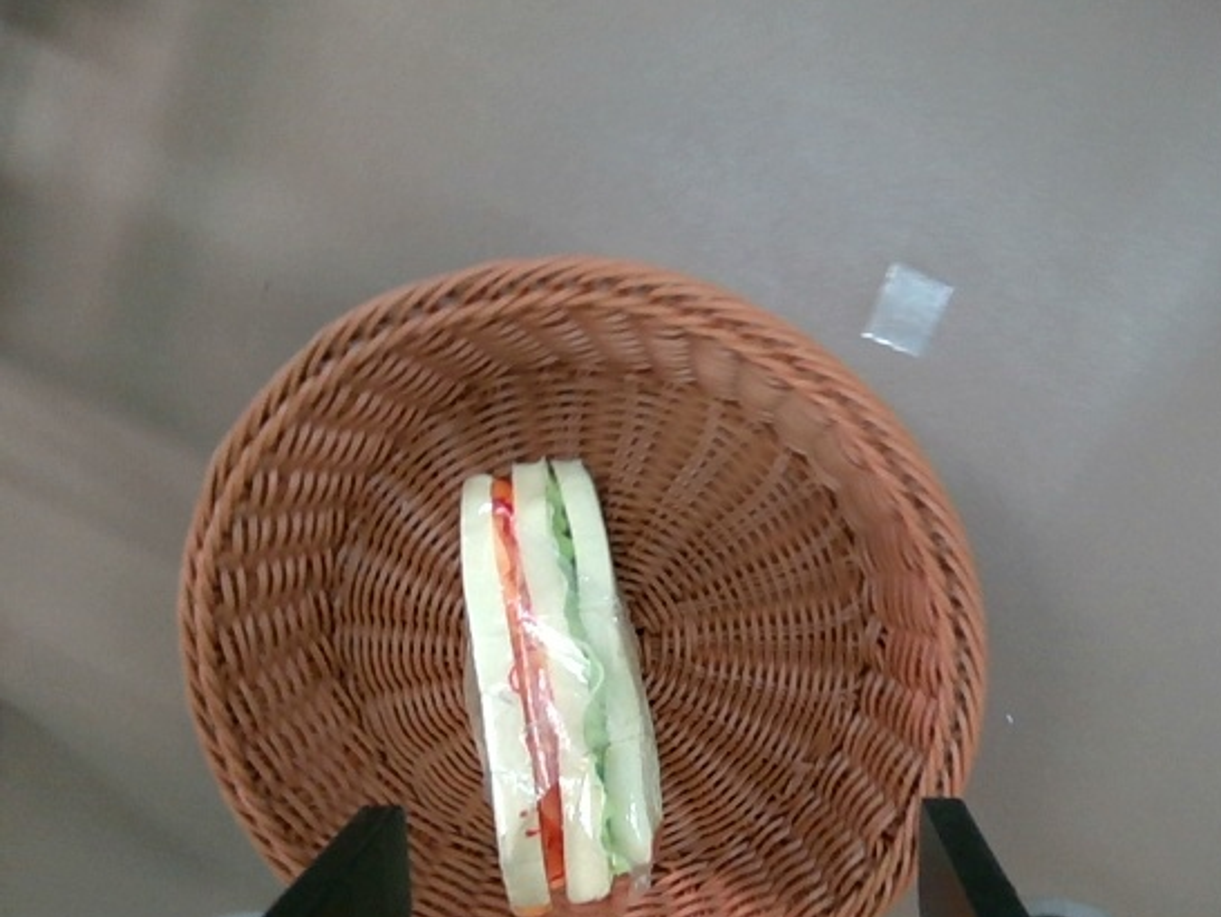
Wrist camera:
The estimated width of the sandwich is 5.2 centimetres.
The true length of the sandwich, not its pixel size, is 14.8 centimetres.
